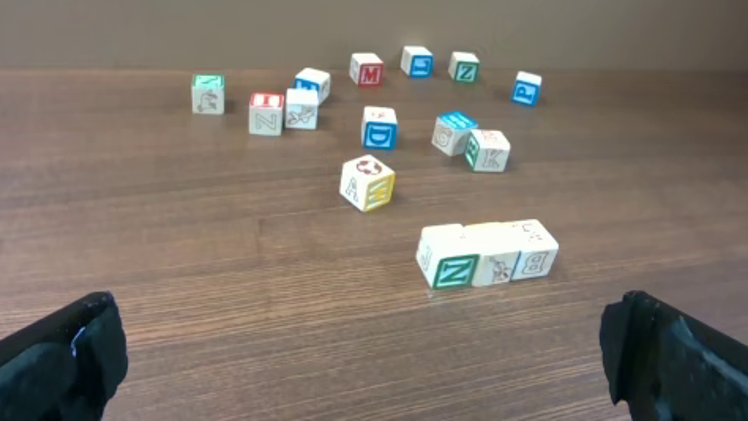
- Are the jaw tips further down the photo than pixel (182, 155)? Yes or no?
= Yes
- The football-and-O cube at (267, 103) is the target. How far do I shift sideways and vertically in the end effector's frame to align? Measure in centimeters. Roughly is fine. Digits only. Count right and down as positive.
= (-10, 11)
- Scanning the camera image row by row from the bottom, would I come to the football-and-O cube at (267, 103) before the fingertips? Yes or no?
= No
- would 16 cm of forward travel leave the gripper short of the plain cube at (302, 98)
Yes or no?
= Yes
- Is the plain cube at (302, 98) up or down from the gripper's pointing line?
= down
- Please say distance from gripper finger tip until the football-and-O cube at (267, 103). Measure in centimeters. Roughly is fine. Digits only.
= 40
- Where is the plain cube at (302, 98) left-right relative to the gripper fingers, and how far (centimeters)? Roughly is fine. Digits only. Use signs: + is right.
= -7
